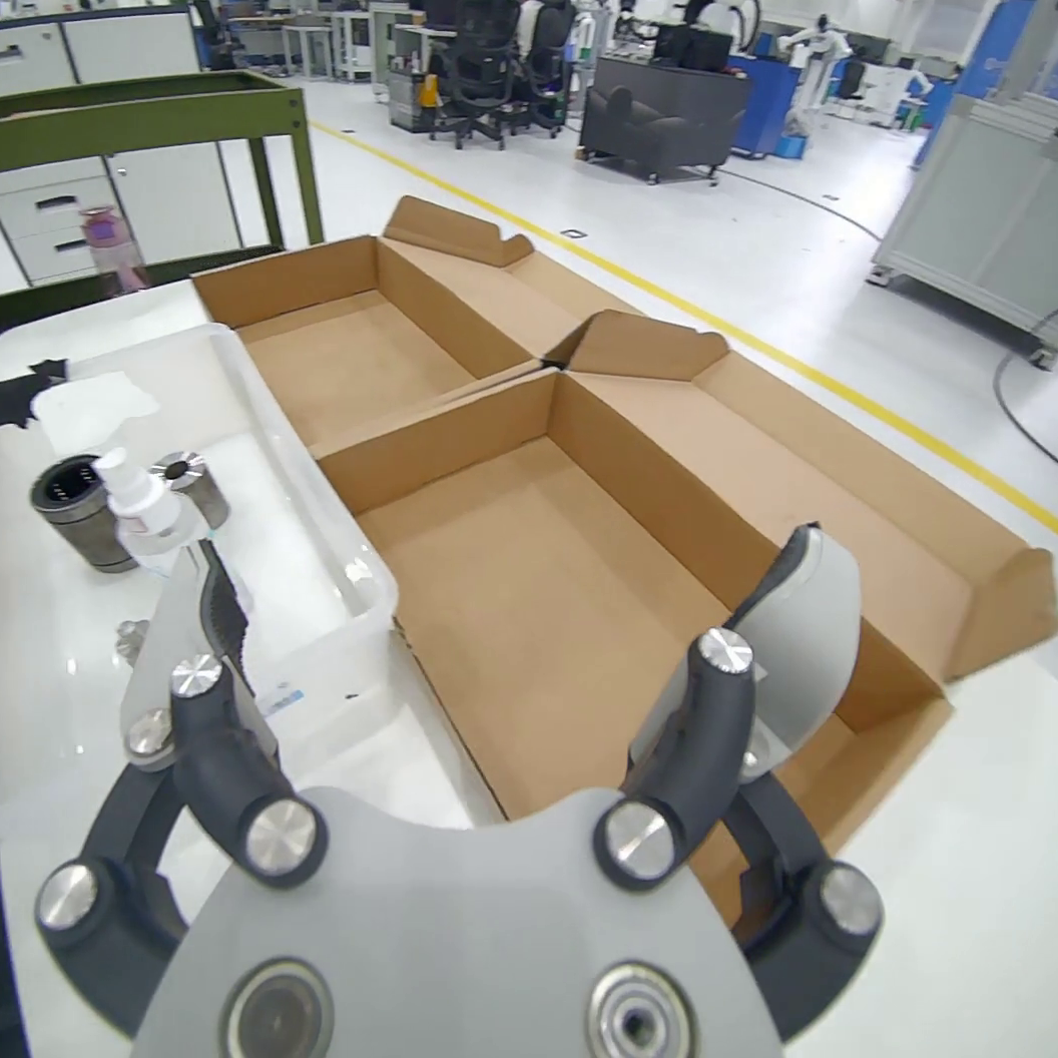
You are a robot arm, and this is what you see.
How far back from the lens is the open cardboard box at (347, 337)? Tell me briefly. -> Estimated at 52.8 centimetres.
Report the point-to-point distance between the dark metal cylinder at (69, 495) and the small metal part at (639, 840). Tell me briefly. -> approx 39.9 centimetres
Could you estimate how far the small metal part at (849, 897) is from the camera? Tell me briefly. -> It's roughly 6.1 centimetres from the lens.
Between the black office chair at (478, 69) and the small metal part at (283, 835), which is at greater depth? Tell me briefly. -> The black office chair is farther.
